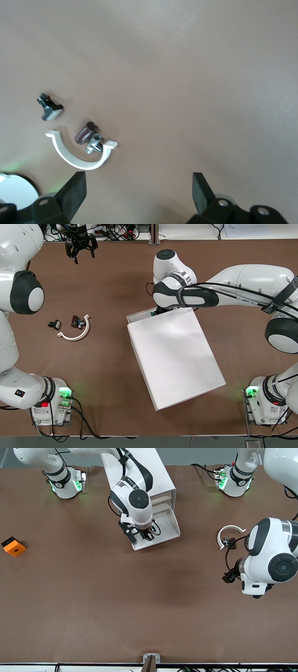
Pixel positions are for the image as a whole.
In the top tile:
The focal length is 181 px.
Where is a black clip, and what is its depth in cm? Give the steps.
Location: (49, 106)
Edge pixels: (37, 101), (57, 116)
Apparent size = √((57 - 37)² + (116 - 101)²) = 25 px
Physical size ≈ 6.0 cm
Distance = focal length · physical size / apparent size = 181 · 6.0 / 25 = 43.4 cm
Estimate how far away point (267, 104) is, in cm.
32.9
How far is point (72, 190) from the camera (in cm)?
12.7
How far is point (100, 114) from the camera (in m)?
0.43
